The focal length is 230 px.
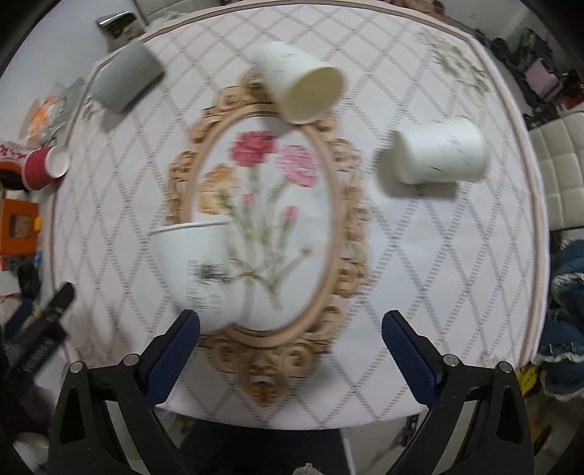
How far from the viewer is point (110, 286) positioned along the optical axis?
0.229 meters

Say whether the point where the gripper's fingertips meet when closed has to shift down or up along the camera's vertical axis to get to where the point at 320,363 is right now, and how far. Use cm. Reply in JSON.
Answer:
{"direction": "down", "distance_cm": 8.3}

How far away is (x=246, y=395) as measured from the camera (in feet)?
0.704

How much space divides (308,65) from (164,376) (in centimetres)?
23.2

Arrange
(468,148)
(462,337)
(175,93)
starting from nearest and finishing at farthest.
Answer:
1. (468,148)
2. (462,337)
3. (175,93)

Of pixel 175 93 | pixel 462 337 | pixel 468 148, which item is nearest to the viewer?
pixel 468 148

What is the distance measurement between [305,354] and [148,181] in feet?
0.879

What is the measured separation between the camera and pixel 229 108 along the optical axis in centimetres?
22.0

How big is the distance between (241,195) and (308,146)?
0.085 metres

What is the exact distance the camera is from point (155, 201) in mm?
225

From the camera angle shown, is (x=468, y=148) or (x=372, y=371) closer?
(x=468, y=148)

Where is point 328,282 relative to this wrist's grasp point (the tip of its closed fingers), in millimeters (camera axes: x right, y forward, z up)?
(36, 82, 4)

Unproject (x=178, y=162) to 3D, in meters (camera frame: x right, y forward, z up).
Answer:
(-0.129, 0.224, 0.099)

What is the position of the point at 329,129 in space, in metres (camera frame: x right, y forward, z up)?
(0.042, 0.213, 0.126)

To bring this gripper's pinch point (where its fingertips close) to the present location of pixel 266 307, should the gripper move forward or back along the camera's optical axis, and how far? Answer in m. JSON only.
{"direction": "forward", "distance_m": 0.085}

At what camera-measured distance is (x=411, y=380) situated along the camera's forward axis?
2.90 inches

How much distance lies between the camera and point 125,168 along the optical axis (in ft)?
0.753

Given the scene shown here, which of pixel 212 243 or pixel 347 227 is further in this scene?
pixel 347 227

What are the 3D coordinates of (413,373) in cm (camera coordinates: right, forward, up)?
(5.2, 7.3, -5.2)

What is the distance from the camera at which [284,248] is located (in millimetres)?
214

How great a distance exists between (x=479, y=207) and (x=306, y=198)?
21.7 centimetres

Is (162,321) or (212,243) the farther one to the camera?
(162,321)

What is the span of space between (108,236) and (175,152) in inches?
5.74

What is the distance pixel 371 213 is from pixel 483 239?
0.159 meters

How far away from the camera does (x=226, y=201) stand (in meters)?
0.219

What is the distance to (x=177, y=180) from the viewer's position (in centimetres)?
22.3

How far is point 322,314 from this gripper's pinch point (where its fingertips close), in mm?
92
